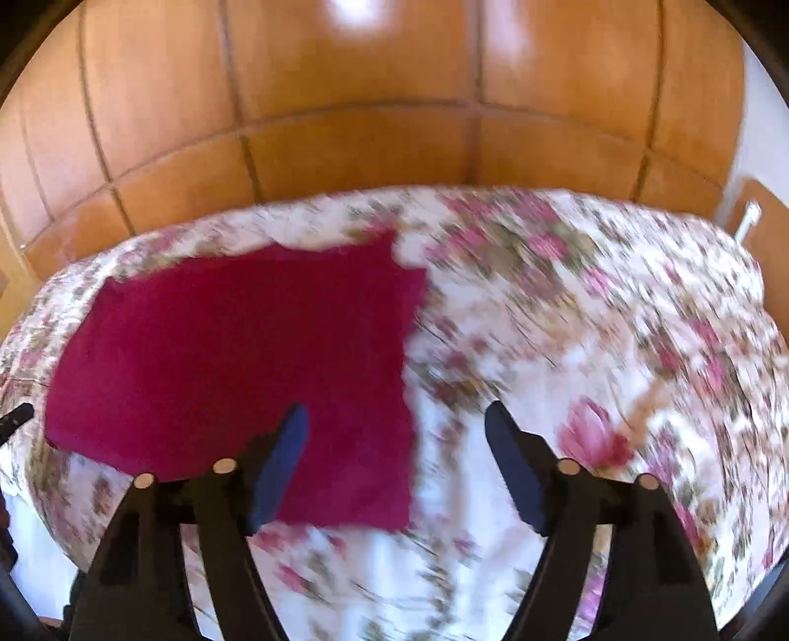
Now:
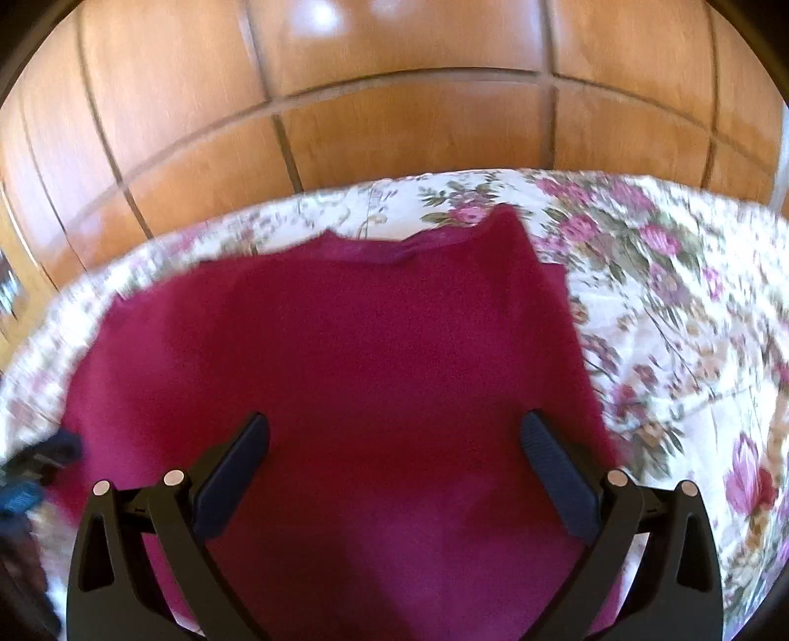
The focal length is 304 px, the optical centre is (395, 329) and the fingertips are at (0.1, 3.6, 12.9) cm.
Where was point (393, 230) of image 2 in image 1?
[319, 242]
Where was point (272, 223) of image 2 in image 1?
[235, 230]
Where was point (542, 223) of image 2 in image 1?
[434, 236]
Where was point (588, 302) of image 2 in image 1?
[449, 294]
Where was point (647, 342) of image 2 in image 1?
[492, 323]
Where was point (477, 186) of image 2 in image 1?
[391, 205]
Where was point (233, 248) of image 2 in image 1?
[205, 249]
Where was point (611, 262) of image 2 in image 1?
[486, 265]
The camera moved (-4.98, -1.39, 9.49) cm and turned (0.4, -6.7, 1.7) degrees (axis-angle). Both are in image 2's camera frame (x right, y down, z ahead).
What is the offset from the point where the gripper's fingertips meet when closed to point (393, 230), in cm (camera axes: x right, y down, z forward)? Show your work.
In image 1: (319, 242)
Lens distortion: too large to triangulate
Estimated depth ~ 25.1 cm
Right of the camera ~ -0.2 cm
Down from the camera ~ -8.5 cm
Offset = (right, down, depth) - fingertips = (-0.2, -8.5, 25.1) - (0.1, 3.6, 12.9) = (-0.3, -12.1, 12.2) cm
Between the fingers? no
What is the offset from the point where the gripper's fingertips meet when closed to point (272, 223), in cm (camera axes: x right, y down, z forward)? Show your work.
In image 1: (235, 230)
Lens distortion: too large to triangulate
Estimated depth ~ 30.2 cm
Right of the camera ~ -13.5 cm
Down from the camera ~ -11.8 cm
Offset = (right, down, depth) - fingertips = (-13.5, -11.8, 30.2) - (0.1, 3.6, 12.9) = (-13.6, -15.4, 17.3) cm
Between the fingers? no
